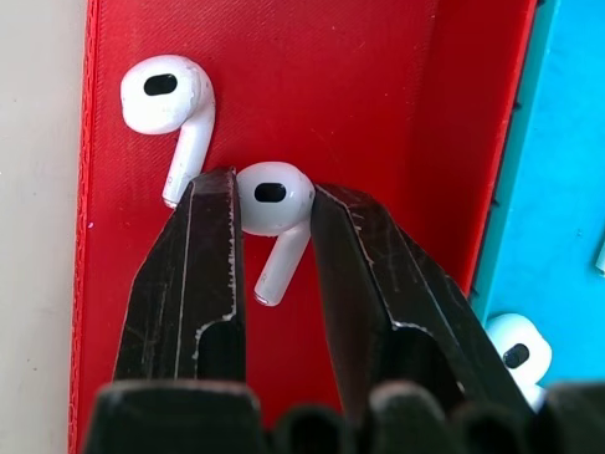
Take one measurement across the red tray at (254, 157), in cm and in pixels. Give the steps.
Actual span ≈ 8.5 cm
Endpoints: (82, 150), (495, 168)
Span in pixels = sqrt((495 - 82)^2 + (168 - 150)^2) = 413 px
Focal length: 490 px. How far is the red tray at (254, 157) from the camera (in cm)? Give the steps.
Distance = focal length * actual span / span in pixels = 490 * 8.5 / 413 = 10.1 cm
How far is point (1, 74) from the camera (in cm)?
10.1
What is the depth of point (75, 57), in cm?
10.3
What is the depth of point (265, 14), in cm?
10.8
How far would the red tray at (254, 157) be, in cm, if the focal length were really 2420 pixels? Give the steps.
Distance = focal length * actual span / span in pixels = 2420 * 8.5 / 413 = 49.8 cm
